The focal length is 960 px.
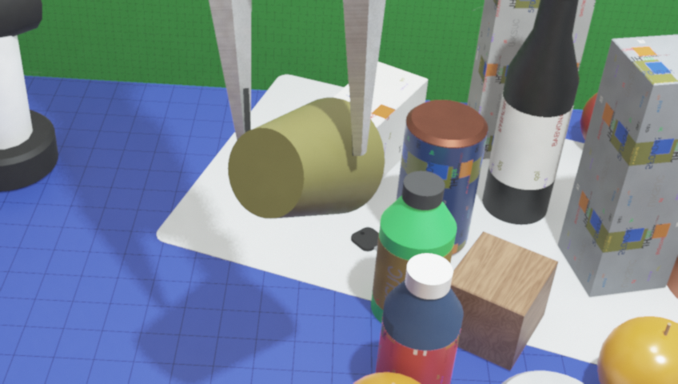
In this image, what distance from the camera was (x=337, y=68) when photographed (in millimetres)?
1270

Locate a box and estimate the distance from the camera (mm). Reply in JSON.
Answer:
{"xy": [628, 174], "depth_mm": 715}

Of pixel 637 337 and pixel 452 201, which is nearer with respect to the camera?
pixel 637 337

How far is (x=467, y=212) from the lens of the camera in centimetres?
79.8

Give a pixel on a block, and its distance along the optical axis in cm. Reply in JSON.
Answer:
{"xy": [501, 298], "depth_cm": 69.9}

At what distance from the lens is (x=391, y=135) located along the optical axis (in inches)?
34.77

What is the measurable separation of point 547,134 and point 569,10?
0.11 m

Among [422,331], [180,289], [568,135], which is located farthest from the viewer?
[568,135]

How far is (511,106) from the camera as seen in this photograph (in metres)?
0.80

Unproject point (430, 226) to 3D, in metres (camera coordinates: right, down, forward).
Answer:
(0.066, 0.025, 0.695)

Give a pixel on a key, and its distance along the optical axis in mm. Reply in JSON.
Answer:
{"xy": [365, 238], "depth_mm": 829}

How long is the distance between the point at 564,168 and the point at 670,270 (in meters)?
0.17

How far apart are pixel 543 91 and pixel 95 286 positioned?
1.287 ft

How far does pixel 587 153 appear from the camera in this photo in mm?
772

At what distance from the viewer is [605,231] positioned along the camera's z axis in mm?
754

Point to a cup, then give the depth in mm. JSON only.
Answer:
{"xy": [305, 164], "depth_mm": 532}

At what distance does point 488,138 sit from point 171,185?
304mm

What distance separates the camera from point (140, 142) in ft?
3.04

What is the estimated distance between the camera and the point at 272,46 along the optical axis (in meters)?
1.25

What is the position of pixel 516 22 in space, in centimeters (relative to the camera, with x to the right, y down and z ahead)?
(15.7, -14.9, 84.9)

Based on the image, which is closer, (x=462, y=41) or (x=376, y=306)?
(x=376, y=306)
